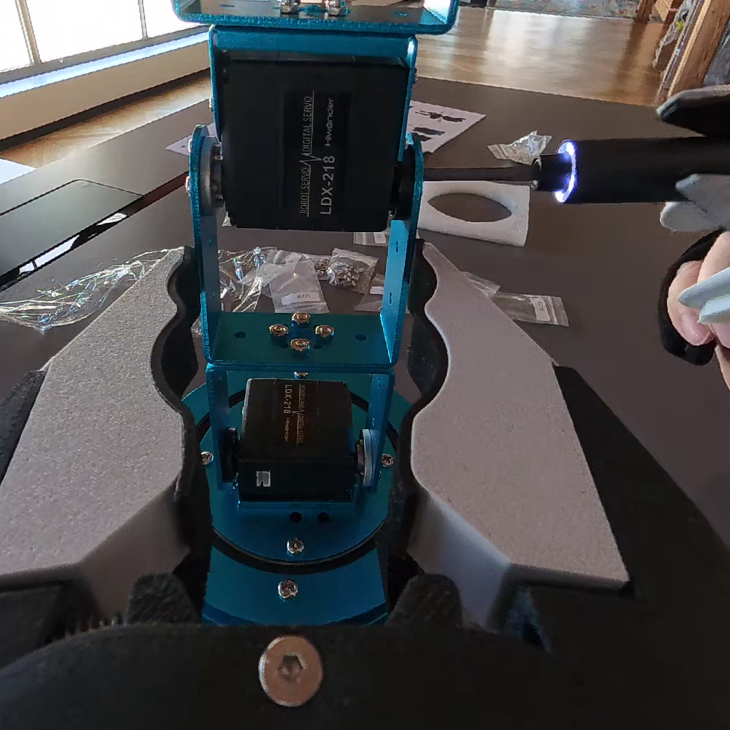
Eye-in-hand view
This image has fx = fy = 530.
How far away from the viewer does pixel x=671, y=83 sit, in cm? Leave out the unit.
425.0
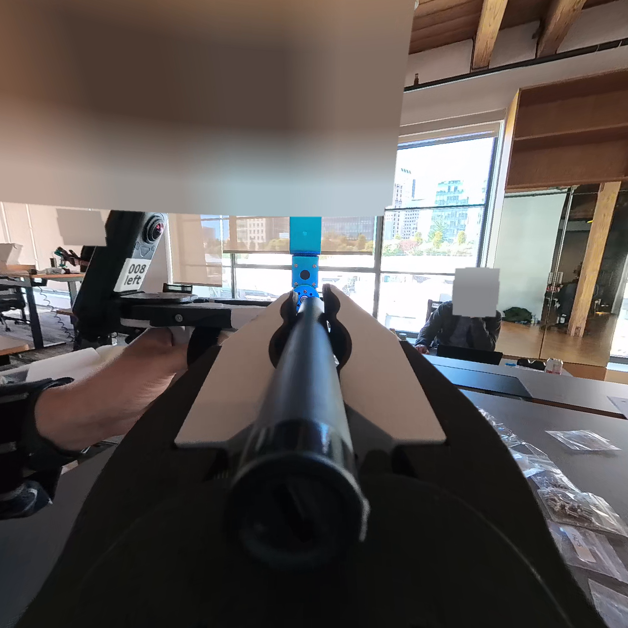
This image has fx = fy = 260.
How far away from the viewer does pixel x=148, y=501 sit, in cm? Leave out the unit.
5.3
